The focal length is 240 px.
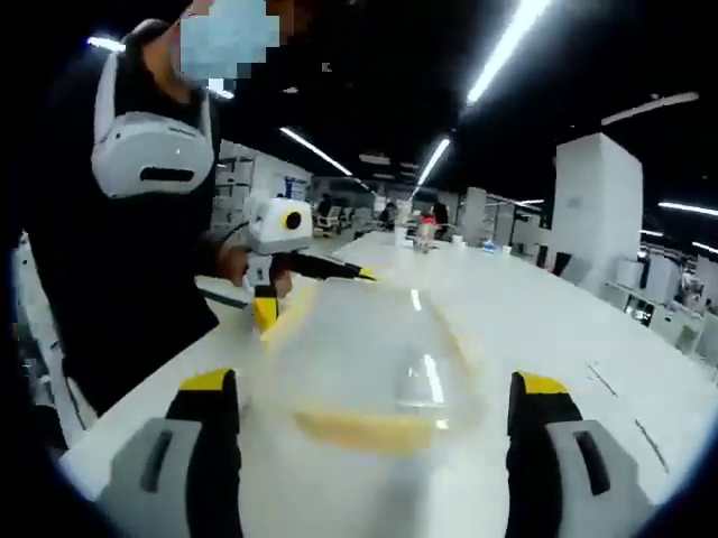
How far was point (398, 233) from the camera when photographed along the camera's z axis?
1.35 m

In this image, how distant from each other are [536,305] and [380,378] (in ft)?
1.81

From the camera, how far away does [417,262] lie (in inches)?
34.28

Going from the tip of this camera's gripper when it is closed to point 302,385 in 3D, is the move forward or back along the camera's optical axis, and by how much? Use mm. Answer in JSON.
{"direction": "forward", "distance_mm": 74}

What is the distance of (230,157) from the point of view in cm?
347.1

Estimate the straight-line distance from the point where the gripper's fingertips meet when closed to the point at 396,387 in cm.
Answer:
10.1

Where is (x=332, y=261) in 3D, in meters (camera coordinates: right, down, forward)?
(-0.052, -0.015, 0.308)

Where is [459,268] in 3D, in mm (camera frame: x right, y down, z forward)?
(336, -17, 874)

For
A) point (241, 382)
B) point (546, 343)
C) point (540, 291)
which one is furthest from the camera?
point (540, 291)

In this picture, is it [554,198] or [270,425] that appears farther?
[554,198]

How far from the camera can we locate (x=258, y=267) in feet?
0.80

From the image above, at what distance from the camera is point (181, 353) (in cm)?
19.1

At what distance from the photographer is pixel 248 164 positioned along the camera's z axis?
3856 mm

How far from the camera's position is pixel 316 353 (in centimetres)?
24.4

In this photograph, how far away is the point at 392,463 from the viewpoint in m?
0.13

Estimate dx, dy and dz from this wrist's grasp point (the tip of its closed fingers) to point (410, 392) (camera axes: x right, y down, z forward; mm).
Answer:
(25, 60, 78)

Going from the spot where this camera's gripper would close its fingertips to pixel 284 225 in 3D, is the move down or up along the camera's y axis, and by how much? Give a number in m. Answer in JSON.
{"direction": "up", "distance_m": 0.111}

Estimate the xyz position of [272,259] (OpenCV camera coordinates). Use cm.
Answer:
(-12.0, -1.6, 26.4)

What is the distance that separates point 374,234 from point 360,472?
5.045ft

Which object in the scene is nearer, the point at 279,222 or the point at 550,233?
the point at 279,222

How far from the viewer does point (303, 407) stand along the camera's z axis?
0.17 m

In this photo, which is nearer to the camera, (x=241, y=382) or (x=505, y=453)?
(x=505, y=453)

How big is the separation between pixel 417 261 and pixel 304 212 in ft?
2.18

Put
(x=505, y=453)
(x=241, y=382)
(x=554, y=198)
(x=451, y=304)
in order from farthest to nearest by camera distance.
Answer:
(x=554, y=198) > (x=451, y=304) > (x=241, y=382) > (x=505, y=453)

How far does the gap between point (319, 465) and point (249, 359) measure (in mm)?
145

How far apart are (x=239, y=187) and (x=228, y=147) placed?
863 mm

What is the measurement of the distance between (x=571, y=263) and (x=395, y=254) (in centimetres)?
156.6
